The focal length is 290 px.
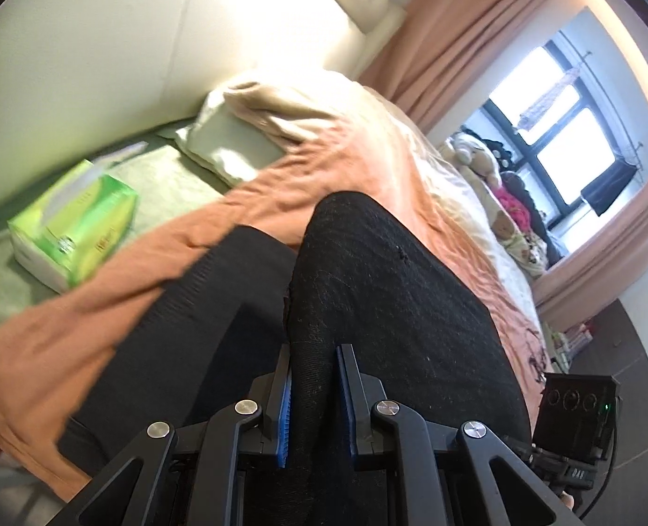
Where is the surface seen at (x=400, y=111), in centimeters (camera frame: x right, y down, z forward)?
(38.9, -76.1, 129.3)

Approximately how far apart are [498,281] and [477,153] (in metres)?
0.927

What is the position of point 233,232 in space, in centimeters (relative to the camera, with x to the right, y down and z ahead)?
(-10.7, -3.7, 33.3)

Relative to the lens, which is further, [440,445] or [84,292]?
[84,292]

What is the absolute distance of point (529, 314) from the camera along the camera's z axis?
102.9 centimetres

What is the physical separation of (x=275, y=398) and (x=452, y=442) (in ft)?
0.180

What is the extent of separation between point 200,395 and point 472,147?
5.824ft

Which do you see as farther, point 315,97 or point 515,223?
point 515,223

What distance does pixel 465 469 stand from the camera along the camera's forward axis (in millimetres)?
54

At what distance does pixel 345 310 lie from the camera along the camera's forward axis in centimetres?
13.2

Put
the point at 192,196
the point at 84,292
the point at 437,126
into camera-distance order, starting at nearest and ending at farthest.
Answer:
1. the point at 84,292
2. the point at 192,196
3. the point at 437,126

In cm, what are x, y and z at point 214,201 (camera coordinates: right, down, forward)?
(-14.8, -8.5, 37.3)

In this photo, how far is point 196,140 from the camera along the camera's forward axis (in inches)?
16.46

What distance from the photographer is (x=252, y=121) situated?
1.331 feet

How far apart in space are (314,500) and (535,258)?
6.637 feet

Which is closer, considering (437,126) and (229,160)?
(229,160)

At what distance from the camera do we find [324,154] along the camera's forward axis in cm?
41.9

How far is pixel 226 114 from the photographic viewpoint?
417mm

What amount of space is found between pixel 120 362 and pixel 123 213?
0.512ft

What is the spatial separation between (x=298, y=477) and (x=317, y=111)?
46.0 cm

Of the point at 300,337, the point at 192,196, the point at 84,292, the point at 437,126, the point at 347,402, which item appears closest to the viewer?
the point at 347,402

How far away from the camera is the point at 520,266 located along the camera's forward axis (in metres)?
1.605

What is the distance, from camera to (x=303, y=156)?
16.37 inches
